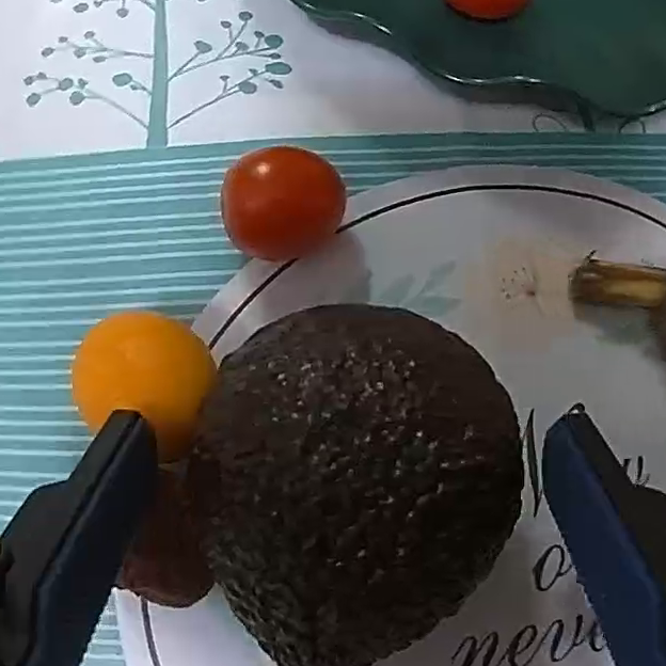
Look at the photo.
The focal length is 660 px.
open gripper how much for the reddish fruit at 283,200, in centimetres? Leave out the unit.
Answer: 3
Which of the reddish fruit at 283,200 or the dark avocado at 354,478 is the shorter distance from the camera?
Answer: dark avocado
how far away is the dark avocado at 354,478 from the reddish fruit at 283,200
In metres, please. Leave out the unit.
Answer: 0.07
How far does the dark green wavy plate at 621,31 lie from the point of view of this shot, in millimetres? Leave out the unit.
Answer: 196
